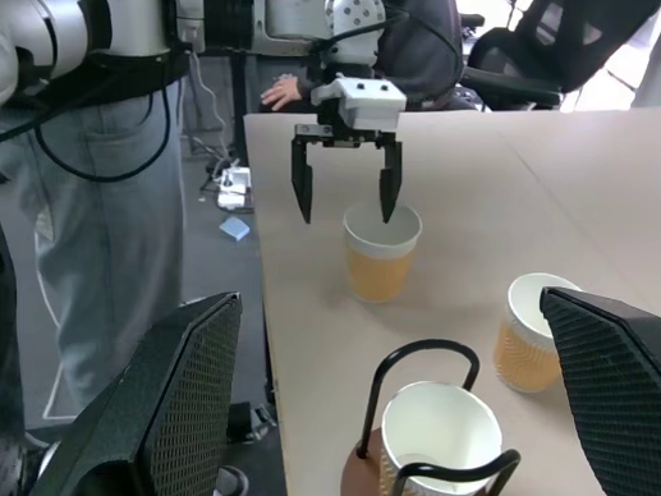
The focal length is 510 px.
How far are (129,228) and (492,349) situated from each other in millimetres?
494

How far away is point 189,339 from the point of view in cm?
7.8

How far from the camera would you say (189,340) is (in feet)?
0.255

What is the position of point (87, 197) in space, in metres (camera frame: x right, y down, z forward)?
(-0.309, -0.064, 0.643)

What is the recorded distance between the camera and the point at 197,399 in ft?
0.253

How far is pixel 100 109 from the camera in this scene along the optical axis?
57.8cm

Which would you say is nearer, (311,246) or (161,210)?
(311,246)

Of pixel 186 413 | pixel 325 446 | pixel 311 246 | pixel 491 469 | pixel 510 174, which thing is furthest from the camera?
pixel 510 174

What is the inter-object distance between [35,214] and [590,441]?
724mm

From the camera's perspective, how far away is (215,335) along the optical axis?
88 millimetres

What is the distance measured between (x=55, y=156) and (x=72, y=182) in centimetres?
4.1

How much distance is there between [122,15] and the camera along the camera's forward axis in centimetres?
37.4

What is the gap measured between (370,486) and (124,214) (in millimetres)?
486

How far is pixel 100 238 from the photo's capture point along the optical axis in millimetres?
680

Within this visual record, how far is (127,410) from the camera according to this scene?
0.066 meters

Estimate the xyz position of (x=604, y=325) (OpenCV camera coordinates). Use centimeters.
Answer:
(4.5, 1.3, 8.1)

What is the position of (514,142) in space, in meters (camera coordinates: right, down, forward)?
(0.280, -0.160, 0.759)

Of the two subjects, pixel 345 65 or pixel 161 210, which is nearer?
pixel 345 65

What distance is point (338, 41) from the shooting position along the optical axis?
0.430 meters

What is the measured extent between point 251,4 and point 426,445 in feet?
1.203

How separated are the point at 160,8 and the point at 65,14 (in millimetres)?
79

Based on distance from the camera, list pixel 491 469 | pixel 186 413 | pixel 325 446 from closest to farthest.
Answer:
pixel 186 413
pixel 491 469
pixel 325 446

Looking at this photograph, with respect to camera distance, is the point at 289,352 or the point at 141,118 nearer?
the point at 289,352
